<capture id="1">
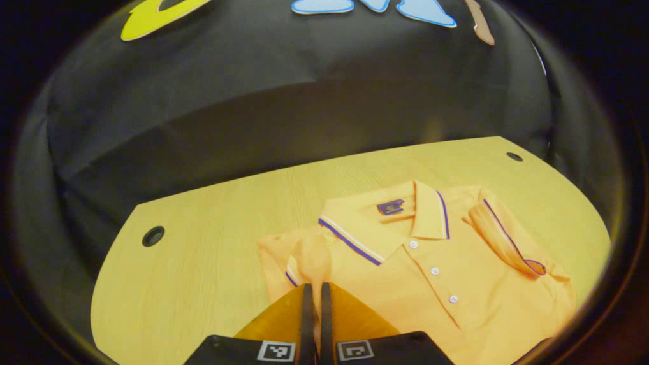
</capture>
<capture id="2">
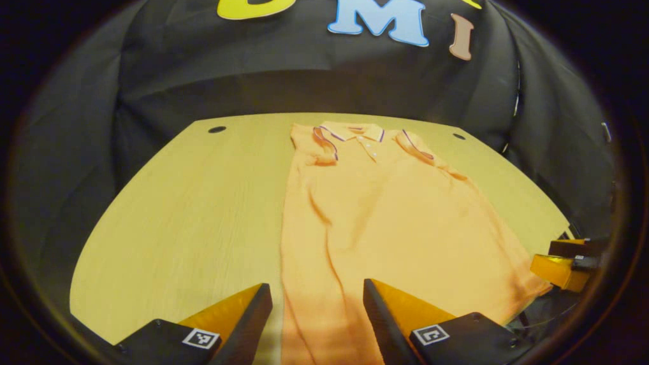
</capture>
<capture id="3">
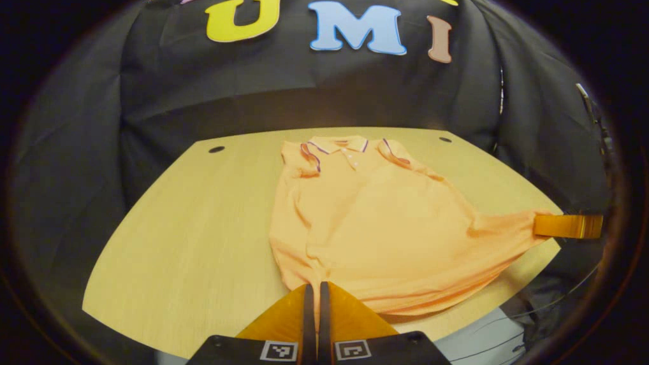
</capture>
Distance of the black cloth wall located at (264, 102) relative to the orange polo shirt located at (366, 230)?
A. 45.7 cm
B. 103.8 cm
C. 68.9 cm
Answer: C.
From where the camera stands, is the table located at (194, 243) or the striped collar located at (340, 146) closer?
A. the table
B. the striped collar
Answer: A.
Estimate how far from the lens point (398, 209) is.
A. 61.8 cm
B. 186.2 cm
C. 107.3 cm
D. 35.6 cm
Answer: D.
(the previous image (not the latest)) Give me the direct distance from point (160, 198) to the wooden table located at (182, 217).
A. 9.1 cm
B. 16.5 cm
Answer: A.
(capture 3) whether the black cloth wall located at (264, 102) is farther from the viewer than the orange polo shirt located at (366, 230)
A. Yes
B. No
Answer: A.
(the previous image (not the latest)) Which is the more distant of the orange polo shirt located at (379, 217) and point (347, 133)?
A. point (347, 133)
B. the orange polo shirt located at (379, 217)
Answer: A.
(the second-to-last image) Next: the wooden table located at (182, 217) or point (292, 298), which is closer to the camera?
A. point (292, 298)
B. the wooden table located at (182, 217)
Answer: A.
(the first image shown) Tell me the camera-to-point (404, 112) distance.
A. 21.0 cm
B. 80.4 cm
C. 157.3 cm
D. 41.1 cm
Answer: D.
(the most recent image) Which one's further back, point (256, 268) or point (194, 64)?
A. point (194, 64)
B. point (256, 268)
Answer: A.
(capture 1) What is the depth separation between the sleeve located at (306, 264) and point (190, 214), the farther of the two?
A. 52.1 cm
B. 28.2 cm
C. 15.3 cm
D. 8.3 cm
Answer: C.
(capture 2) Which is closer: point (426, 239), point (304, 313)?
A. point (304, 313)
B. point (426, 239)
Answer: A.
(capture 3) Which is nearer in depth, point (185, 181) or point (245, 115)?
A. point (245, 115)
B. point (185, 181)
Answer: B.
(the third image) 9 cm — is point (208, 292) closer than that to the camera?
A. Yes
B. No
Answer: B.
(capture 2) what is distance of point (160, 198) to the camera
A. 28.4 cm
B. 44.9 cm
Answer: A.
